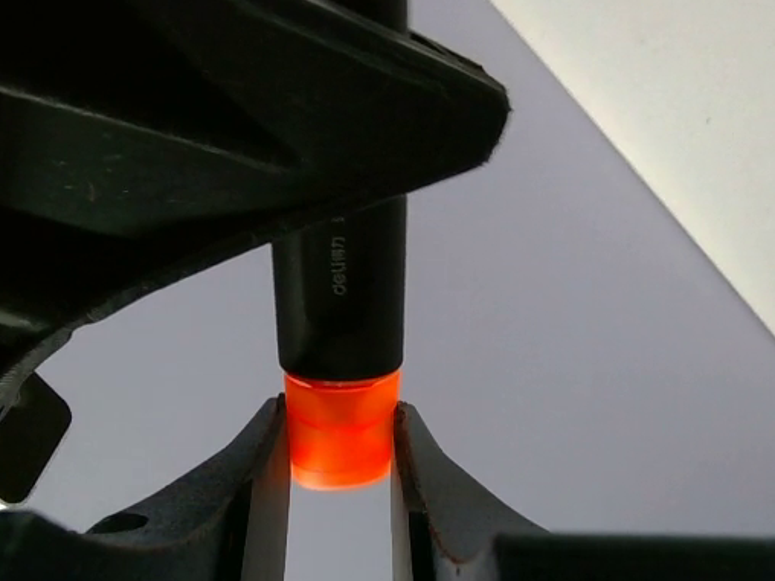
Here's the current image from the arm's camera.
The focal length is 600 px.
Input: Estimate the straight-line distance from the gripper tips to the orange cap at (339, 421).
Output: Distance from the fingertips to the orange cap at (339, 421): 15 millimetres.
